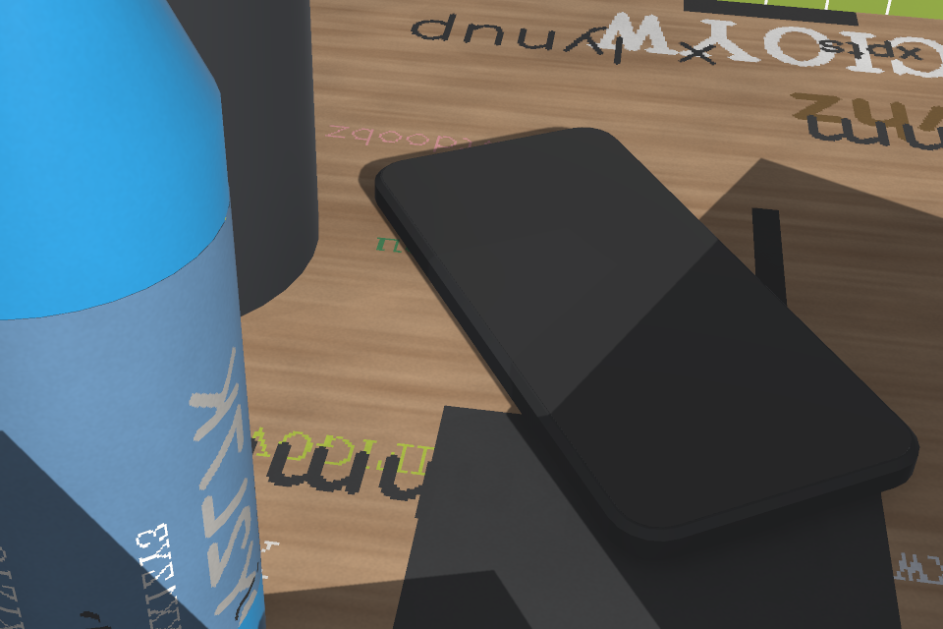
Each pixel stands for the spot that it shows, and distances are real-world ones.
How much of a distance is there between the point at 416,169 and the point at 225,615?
0.165m

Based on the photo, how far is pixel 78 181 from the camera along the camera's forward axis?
162 millimetres

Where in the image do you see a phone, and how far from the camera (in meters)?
[640,343], 0.302 meters

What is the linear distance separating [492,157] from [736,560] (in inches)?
5.66

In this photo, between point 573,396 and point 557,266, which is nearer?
point 573,396

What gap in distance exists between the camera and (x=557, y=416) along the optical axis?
282mm

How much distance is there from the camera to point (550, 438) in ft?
0.918

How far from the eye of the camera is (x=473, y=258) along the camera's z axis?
32.6 cm

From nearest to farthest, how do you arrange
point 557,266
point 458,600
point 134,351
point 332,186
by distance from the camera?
point 134,351, point 458,600, point 557,266, point 332,186

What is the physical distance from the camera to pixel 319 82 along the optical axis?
1.358 ft

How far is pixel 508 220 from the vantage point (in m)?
0.340

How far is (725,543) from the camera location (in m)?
0.265

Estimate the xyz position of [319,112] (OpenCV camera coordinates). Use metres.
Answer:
(-0.045, -0.059, 0.399)

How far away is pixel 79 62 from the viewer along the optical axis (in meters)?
0.160

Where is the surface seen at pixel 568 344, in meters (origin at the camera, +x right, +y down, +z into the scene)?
(0.021, 0.007, 0.301)

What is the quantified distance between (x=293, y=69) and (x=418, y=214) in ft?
0.184

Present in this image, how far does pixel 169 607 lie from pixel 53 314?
5.9cm

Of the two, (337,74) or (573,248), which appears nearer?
(573,248)
